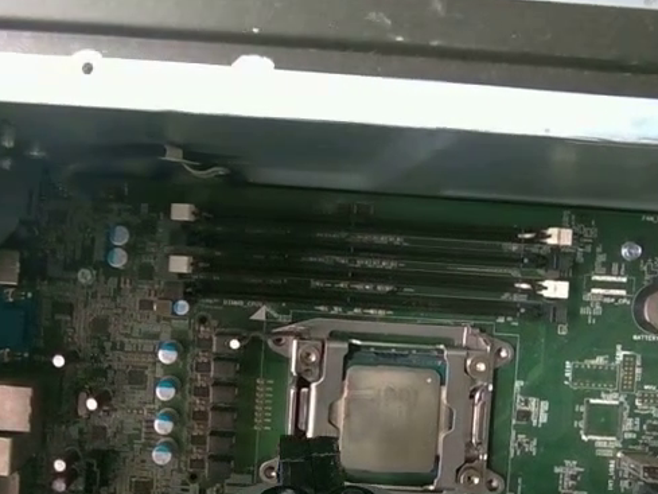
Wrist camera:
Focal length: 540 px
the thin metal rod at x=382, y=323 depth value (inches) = 9
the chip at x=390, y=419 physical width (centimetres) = 4
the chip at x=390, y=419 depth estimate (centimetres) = 22
